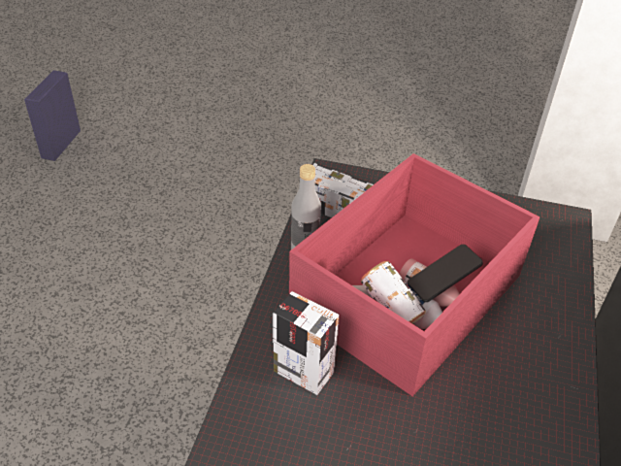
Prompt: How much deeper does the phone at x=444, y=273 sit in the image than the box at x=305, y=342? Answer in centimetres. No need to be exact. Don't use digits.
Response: eighteen centimetres

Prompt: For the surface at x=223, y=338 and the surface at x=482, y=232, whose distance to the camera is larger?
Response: the surface at x=223, y=338

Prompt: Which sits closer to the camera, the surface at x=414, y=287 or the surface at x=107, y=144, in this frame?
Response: the surface at x=414, y=287

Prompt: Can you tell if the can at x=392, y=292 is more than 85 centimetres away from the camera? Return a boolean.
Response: true

